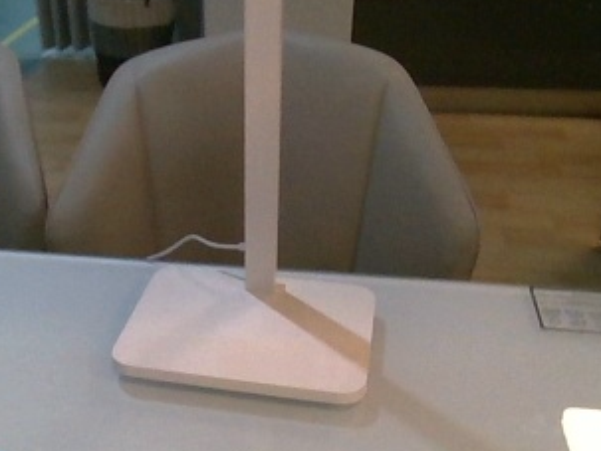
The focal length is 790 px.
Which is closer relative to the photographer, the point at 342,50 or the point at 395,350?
the point at 395,350

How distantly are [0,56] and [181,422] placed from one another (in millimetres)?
588

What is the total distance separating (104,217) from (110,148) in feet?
0.26

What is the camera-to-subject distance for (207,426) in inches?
24.35

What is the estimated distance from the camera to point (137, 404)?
2.087 feet

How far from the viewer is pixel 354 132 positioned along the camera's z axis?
3.107ft

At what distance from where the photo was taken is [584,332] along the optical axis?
746mm

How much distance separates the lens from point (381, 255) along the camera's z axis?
93.4 centimetres

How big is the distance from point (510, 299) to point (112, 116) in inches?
18.90

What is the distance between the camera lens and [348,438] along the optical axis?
2.008 feet

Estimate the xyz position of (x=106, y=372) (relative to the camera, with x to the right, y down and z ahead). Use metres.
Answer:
(-0.170, 0.128, 0.670)

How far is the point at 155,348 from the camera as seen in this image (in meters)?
0.66

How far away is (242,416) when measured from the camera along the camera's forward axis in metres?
0.63

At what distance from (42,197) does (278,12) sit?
0.44 metres

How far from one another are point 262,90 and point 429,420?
293 millimetres

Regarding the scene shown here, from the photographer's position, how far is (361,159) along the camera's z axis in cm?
94.8

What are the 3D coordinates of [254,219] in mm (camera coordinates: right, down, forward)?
(-41, -5, 697)

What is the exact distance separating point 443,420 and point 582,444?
103mm

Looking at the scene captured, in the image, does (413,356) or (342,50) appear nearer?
(413,356)

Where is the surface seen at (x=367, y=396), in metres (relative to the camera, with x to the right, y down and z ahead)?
(0.055, 0.141, 0.655)
